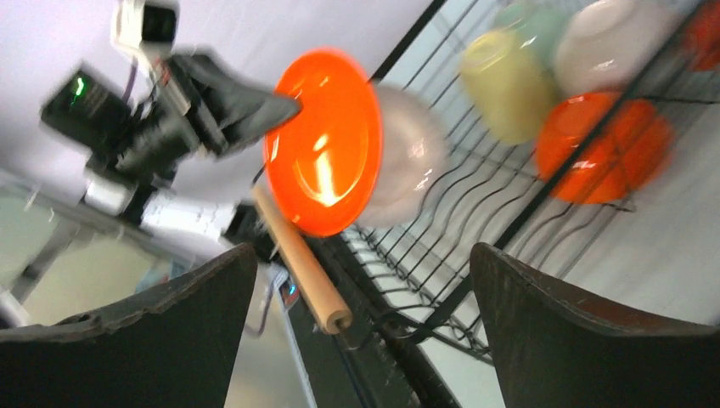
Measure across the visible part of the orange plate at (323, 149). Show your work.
Physical size ≈ 14.5 cm
Opposite edges: (305, 232), (343, 54)
Size in the image = √((343 − 305)² + (232 − 54)²) = 182 px
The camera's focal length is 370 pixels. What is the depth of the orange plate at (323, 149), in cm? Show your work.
Distance = focal length × physical size / size in the image = 370 × 14.5 / 182 = 29.5 cm
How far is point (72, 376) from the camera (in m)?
0.057
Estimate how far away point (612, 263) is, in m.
0.308
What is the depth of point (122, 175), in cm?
39.7
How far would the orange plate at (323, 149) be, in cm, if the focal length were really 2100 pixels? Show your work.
Distance = focal length × physical size / size in the image = 2100 × 14.5 / 182 = 167.3 cm
